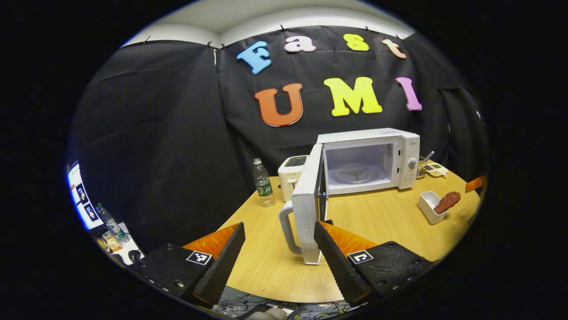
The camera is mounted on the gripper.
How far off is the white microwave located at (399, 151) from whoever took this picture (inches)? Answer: 14.7in
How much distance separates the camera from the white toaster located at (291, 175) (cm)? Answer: 48.9cm
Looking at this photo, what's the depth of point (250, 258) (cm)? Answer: 27.9cm
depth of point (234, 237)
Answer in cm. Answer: 10.4cm
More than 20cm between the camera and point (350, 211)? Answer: yes
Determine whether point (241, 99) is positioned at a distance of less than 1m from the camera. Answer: yes
